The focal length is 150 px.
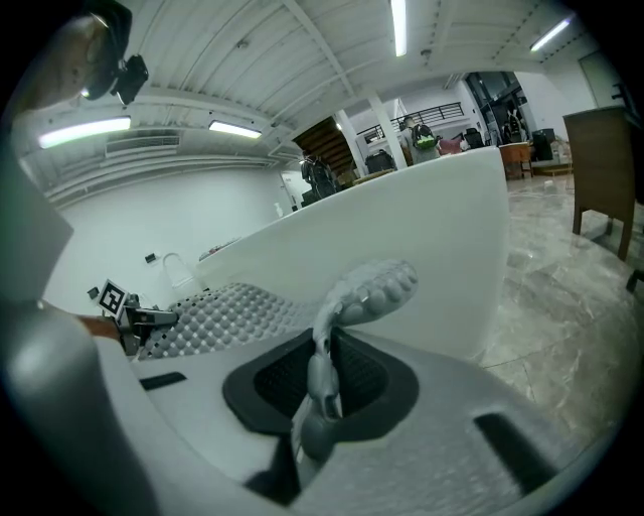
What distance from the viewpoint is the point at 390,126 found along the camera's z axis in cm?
244.9

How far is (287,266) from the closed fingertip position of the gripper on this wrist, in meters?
0.372

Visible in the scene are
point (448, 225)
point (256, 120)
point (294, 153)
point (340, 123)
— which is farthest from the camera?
point (294, 153)

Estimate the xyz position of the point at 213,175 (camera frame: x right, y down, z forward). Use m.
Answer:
(-2.641, -1.871, 2.937)

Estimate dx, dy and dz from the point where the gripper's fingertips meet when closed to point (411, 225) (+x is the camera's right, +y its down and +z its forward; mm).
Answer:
(181, -110, 168)

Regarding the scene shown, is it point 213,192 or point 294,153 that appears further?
point 294,153

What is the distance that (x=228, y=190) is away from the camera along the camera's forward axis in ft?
10.731

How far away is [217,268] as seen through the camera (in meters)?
0.684

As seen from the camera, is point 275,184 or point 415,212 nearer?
point 415,212

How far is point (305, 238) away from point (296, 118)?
13.733ft

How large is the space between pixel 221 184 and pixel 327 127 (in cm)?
318.0

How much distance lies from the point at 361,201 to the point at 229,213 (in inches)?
152.03

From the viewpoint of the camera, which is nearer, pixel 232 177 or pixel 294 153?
pixel 232 177

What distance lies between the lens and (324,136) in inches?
146.75

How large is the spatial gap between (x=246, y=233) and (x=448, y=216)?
4006mm

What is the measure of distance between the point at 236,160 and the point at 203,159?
0.886 meters

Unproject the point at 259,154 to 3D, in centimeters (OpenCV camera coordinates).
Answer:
(-187.5, -287.6, 375.2)

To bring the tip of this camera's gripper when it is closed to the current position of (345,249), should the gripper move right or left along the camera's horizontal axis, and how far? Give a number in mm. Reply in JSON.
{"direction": "right", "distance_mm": 60}

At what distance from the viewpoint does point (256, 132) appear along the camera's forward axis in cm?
241.9

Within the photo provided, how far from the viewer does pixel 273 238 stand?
435 millimetres

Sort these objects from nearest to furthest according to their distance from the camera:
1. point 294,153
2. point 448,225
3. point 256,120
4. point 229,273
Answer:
point 448,225 → point 229,273 → point 256,120 → point 294,153

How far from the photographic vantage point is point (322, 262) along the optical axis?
402 millimetres

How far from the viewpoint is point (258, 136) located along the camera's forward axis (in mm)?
2576

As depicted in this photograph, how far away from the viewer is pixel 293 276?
0.473m

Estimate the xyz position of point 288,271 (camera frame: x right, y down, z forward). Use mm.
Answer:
(-112, 57, 471)

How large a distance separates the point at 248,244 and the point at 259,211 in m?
4.036
